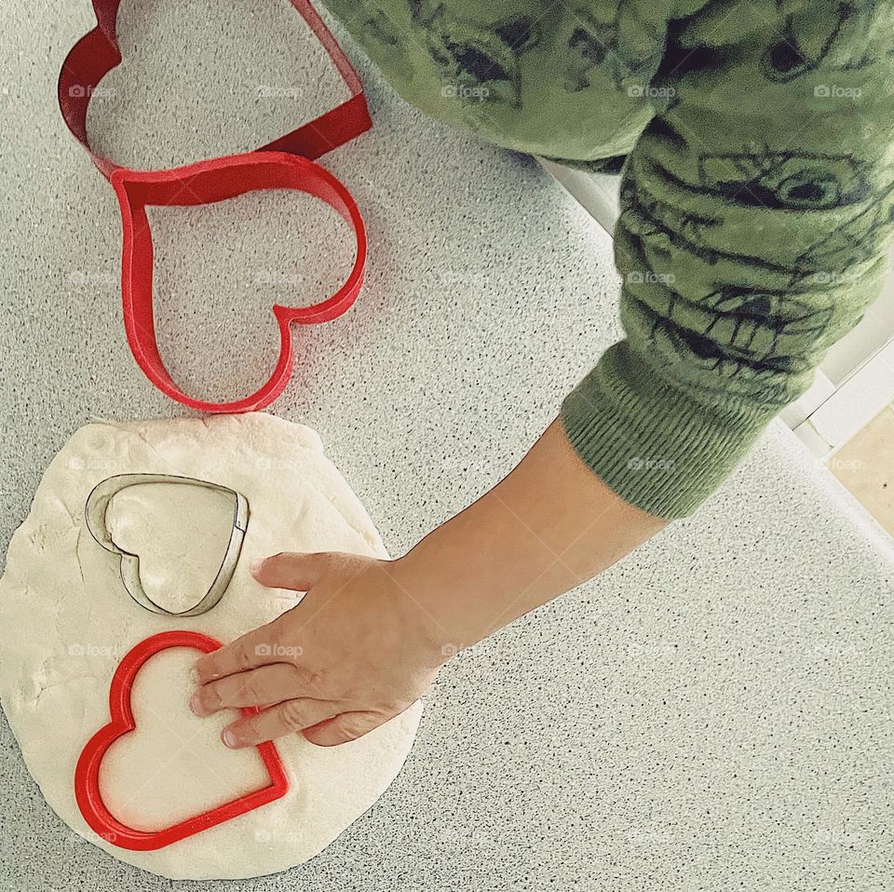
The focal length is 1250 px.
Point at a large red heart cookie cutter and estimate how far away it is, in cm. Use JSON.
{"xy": [207, 193], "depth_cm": 63.2}
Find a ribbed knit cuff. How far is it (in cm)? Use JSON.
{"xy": [656, 434], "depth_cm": 41.9}
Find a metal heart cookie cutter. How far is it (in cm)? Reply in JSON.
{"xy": [132, 560], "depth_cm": 58.6}
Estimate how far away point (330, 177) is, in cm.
62.4
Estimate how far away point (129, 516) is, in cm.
58.9
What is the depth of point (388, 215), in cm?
64.6
